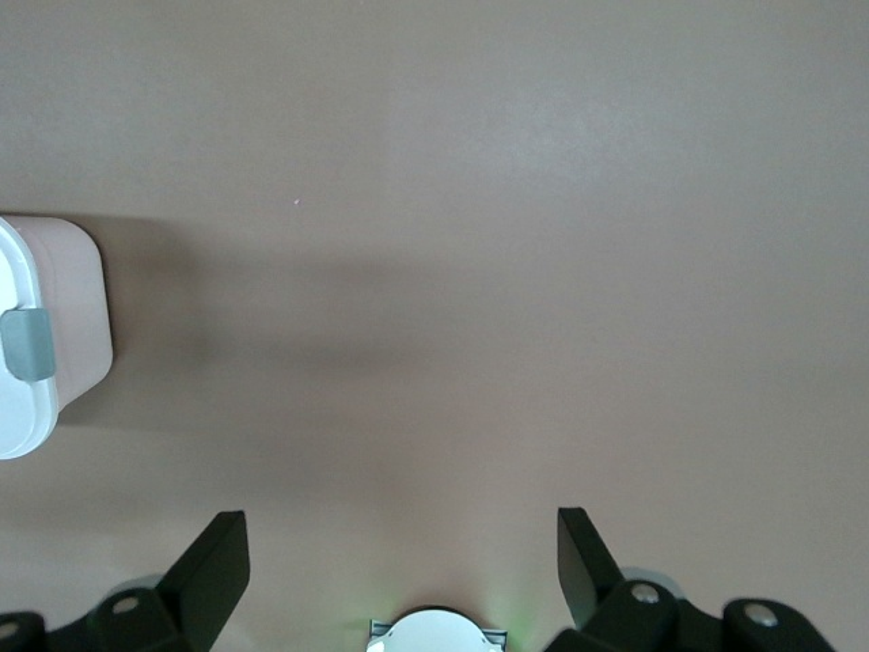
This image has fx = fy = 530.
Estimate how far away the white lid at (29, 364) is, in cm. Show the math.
Actual span ~ 19.0 cm
Endpoints: (29, 250), (29, 451)
Span in the image = 451 - 250 = 201 px
Depth = focal length * actual span / span in the image = 530 * 19.0 / 201 = 50.1 cm
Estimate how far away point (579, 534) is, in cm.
13.1
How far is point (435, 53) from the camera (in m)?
0.525
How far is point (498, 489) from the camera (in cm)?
65.3
